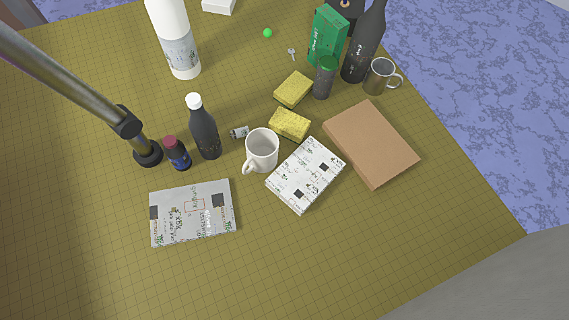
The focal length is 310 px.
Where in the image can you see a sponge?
(289, 124)

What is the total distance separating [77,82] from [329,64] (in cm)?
55.4

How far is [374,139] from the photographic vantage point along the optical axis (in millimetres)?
828

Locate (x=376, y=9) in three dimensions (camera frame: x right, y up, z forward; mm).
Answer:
(217, 353, 724)

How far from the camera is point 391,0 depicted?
234.7 centimetres

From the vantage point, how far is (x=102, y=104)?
1.798 feet

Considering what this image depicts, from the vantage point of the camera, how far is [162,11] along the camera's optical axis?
0.693 m

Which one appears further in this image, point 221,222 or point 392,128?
point 392,128

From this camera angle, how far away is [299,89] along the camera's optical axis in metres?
0.879

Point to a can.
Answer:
(324,77)

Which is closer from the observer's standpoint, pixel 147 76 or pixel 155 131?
pixel 155 131

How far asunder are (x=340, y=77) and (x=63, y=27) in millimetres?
892

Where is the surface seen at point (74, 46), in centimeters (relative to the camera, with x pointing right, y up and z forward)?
(-64.8, 34.9, 93.5)

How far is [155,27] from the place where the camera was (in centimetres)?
74.1

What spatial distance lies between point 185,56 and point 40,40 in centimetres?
51.0

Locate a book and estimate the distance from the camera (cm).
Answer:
[304, 175], 76.5 cm

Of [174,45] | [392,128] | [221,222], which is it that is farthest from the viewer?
[392,128]

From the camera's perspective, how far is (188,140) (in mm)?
824

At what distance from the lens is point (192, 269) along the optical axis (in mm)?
690

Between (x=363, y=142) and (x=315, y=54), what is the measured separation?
0.998 feet
